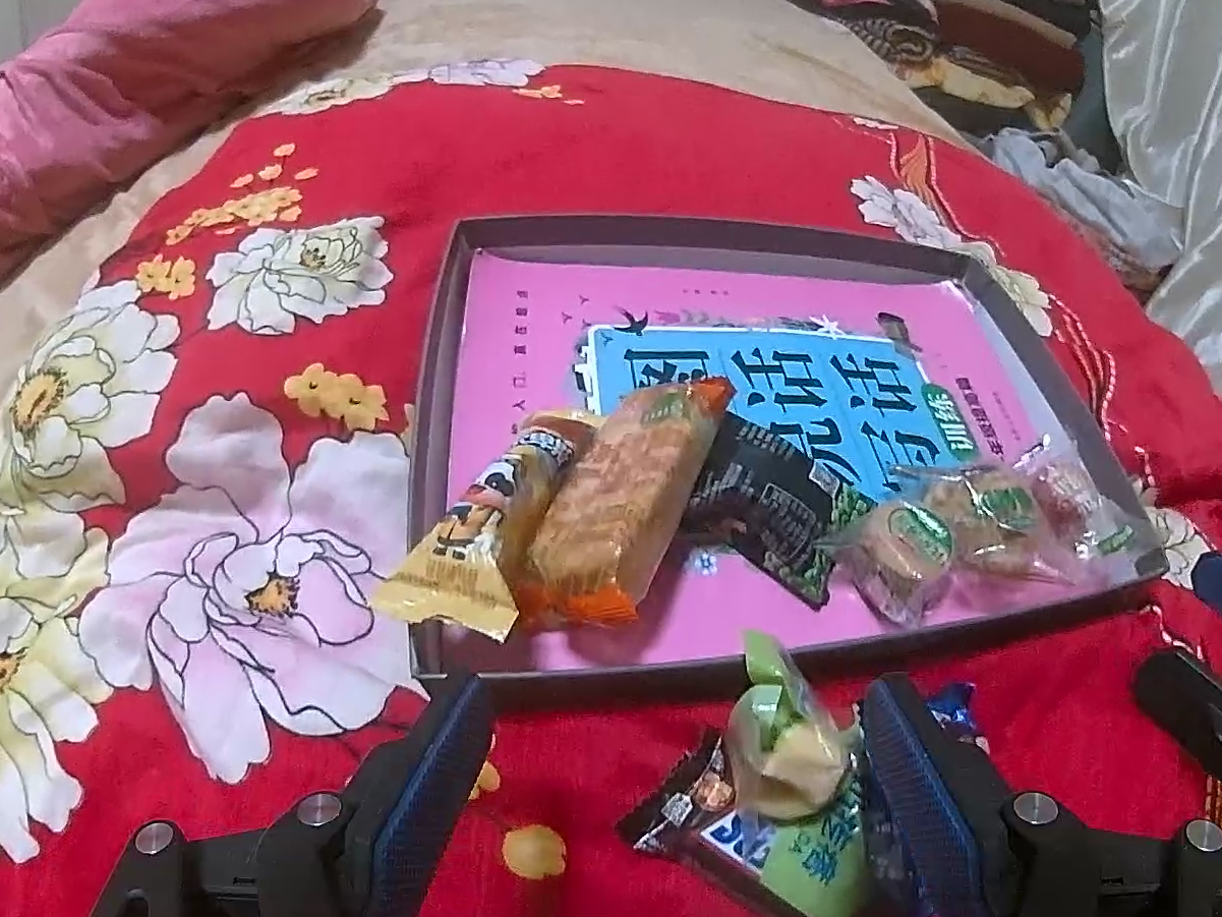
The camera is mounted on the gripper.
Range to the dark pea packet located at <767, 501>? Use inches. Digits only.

8.1

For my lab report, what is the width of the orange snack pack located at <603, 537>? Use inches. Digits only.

1.5

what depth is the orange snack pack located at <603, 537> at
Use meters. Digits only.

0.171

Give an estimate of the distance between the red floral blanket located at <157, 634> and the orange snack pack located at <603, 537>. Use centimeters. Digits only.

15.6

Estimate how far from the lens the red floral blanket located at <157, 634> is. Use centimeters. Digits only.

14.9

